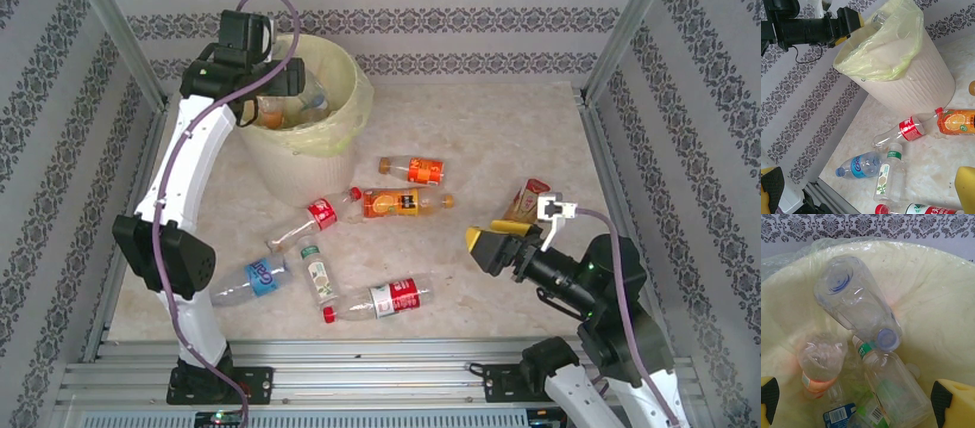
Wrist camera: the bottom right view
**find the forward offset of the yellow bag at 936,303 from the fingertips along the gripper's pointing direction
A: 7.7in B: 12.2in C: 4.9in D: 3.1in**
C: 4.9in

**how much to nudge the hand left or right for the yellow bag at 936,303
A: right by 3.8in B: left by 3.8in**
A: right by 3.8in

